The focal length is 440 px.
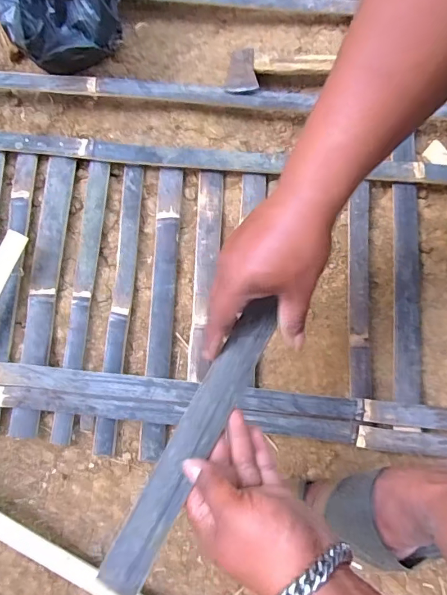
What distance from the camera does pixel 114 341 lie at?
0.56m

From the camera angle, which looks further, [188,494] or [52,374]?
[52,374]

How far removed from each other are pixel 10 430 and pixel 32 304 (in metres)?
0.16

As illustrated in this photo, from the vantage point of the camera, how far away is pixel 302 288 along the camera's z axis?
0.35 metres

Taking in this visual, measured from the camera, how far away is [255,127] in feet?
2.10

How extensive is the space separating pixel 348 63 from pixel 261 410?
372mm

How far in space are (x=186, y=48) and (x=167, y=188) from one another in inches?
9.29

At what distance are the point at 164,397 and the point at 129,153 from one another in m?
0.33

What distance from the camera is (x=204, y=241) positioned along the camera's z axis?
586 mm

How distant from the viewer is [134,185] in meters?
0.60

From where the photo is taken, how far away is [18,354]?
0.56m

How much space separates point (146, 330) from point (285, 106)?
357 mm

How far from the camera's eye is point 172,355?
576mm

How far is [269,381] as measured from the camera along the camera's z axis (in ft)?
1.86

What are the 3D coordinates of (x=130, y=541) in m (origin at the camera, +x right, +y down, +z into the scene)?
(-0.070, 0.184, 0.319)

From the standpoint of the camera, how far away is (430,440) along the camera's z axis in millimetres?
522

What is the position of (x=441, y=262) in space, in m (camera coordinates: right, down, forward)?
(0.290, -0.045, 0.601)

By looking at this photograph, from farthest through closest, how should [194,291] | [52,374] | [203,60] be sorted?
1. [203,60]
2. [194,291]
3. [52,374]

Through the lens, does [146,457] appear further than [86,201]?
No

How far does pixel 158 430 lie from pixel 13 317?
0.789ft

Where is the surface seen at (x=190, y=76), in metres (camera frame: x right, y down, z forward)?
(-0.050, -0.323, 0.661)

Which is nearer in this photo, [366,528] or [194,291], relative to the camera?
[366,528]

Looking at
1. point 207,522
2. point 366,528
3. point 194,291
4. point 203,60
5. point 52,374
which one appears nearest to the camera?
point 207,522
